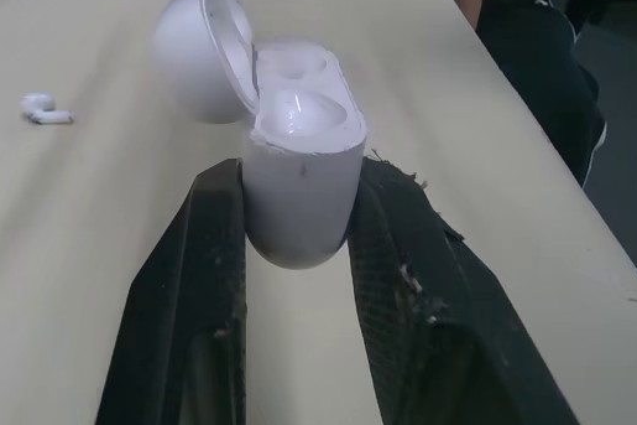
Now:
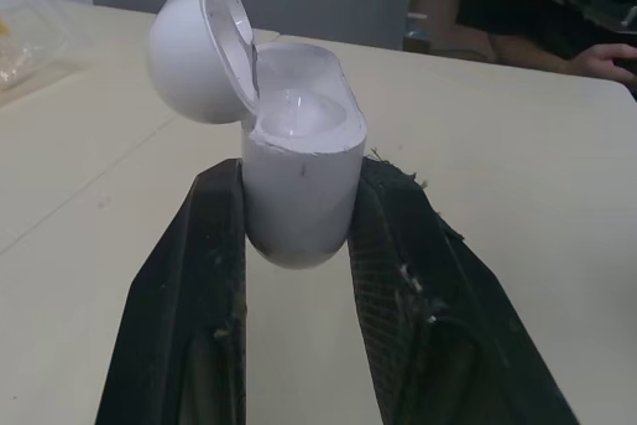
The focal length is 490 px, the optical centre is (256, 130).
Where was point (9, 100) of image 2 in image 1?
out of view
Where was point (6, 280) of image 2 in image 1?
out of view
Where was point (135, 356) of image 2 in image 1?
on the gripper
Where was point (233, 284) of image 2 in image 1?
on the gripper
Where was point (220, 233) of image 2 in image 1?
on the gripper
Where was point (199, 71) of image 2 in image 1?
moved
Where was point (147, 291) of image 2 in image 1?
on the gripper
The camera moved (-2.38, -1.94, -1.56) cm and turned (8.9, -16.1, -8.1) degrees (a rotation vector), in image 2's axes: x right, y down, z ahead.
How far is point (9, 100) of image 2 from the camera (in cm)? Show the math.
Same point in image 1: out of view, so can't triangulate
Estimated depth ≈ 43.1 cm
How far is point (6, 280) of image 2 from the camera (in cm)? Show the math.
Same point in image 1: out of view, so can't triangulate
Estimated depth ≈ 24.5 cm
